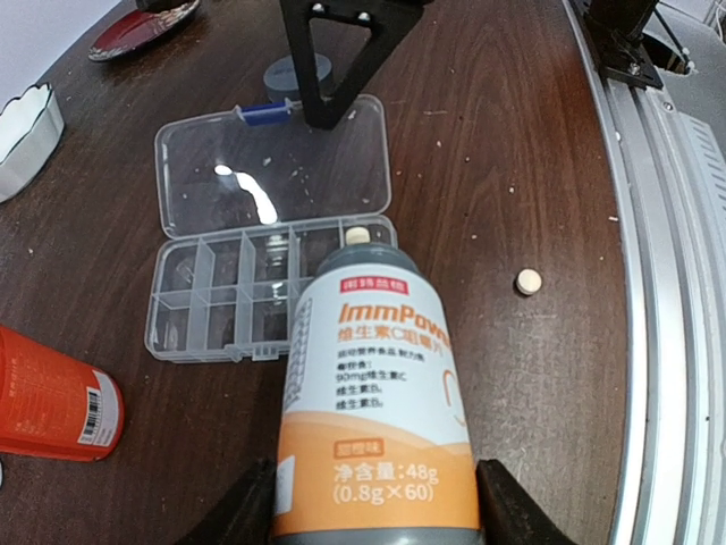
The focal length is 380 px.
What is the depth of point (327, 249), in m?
0.19
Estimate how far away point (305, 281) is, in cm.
18.2
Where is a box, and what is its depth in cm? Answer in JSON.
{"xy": [210, 298], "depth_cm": 18.0}
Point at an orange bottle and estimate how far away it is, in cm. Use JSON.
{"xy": [51, 397], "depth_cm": 11.4}
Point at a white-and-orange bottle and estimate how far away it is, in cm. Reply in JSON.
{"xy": [381, 375], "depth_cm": 8.6}
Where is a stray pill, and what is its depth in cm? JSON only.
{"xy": [529, 282], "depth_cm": 18.2}
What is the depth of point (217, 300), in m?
0.18
